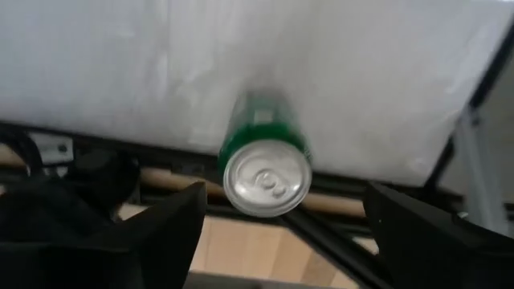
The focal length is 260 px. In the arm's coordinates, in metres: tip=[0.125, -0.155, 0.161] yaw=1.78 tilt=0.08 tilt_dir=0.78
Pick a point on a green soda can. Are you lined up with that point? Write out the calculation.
Green soda can: at (265, 156)
Where the gripper would land: (273, 147)
Error right in the image ~ -0.004 m
Error up in the image ~ -0.005 m
Image right, in the arm's axes = (cos(yaw), sin(yaw)) = (cos(1.78), sin(1.78)) = (-0.208, 0.978)
Image up, in the arm's axes = (-sin(yaw), cos(yaw)) = (-0.978, -0.208)
Move = error right * image right + error up * image up = -0.004 * (-0.208, 0.978) + (-0.005) * (-0.978, -0.208) = (0.006, -0.003) m
Target = tip + move = (0.125, -0.155) + (0.006, -0.003) = (0.131, -0.158) m
Length of the move = sqrt(0.006**2 + (-0.003)**2) = 0.007 m
Lined up (within 0.02 m)? 0.007 < 0.02, so yes
